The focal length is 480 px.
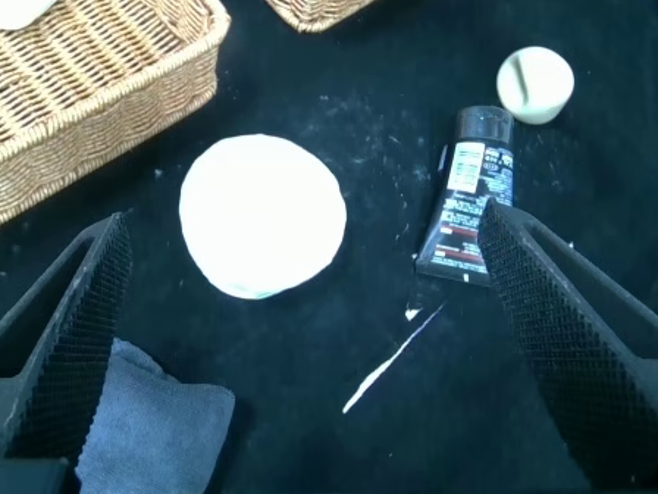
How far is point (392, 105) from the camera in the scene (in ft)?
1.307

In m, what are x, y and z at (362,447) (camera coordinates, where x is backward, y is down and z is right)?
(-0.297, 0.123, 0.019)

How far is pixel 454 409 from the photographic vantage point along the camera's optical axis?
32.5 cm

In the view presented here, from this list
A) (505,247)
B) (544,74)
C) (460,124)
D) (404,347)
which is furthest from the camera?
(544,74)

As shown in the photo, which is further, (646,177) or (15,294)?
(646,177)

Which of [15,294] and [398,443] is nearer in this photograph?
[15,294]

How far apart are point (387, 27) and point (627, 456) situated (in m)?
0.415

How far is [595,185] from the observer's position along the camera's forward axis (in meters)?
0.436

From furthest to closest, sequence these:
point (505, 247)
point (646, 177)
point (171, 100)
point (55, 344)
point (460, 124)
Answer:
1. point (646, 177)
2. point (460, 124)
3. point (171, 100)
4. point (505, 247)
5. point (55, 344)

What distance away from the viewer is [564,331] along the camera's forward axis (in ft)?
0.304

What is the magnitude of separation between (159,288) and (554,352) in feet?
0.806

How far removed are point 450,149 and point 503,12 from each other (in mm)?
199

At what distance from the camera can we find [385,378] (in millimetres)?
318

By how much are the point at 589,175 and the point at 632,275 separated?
0.090 meters

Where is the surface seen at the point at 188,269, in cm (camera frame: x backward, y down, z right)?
(-30.0, 1.5, -9.2)

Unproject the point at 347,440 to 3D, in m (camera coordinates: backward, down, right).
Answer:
(-0.296, 0.119, 0.010)

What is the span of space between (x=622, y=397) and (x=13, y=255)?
30.5 cm

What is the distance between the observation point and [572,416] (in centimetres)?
9.2

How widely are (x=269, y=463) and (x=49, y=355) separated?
0.755ft

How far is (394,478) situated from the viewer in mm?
296

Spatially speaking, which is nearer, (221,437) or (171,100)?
(221,437)

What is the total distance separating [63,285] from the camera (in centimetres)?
9.2

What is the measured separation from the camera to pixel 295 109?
368mm
